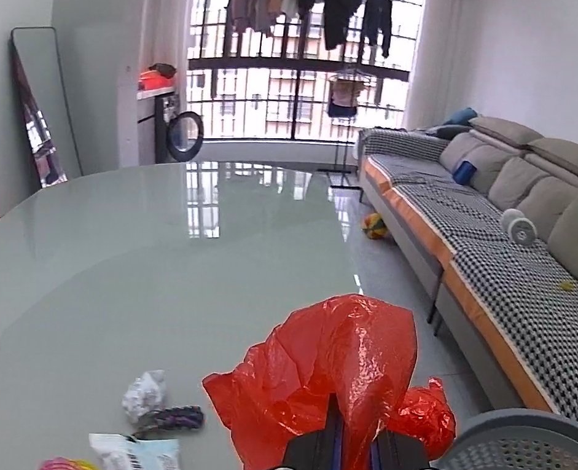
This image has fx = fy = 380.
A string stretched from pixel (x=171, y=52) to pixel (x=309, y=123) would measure 1.60 metres.
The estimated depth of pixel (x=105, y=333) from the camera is 0.38 metres.
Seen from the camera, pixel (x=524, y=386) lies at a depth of 0.76 metres.
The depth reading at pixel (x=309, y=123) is 3.82 metres.
